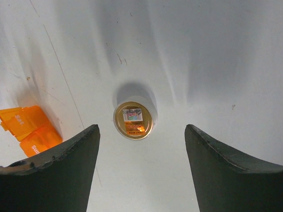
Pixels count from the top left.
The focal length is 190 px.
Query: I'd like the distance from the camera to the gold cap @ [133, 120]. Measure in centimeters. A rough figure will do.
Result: 17
